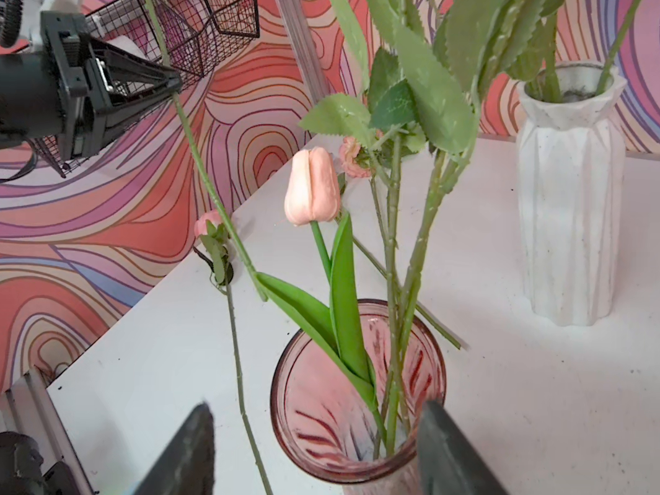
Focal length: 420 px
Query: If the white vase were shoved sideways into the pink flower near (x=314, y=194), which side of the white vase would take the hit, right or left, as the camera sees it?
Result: left
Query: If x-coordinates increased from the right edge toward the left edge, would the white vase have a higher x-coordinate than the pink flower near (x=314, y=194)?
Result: no
